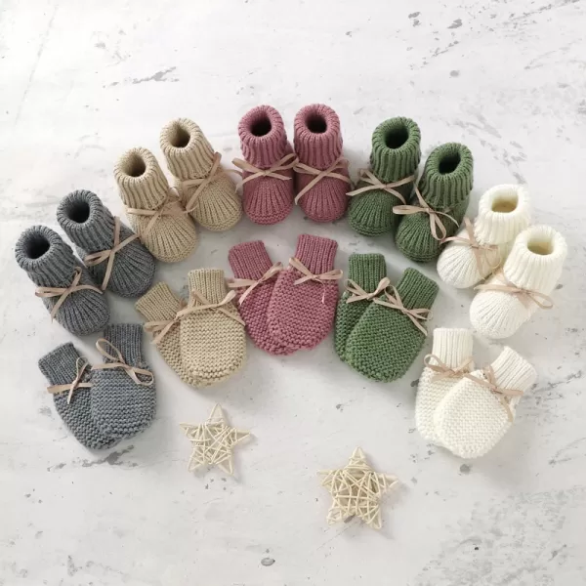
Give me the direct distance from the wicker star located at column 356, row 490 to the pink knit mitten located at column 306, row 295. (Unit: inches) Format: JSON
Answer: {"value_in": 7}
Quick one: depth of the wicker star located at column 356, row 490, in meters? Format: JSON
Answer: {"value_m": 0.83}
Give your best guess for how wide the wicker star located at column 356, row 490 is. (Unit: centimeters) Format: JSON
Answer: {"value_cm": 7}
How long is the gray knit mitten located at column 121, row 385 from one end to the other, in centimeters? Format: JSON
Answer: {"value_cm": 10}
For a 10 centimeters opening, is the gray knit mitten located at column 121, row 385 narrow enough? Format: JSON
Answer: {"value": true}
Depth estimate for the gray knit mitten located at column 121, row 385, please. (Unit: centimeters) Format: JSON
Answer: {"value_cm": 85}
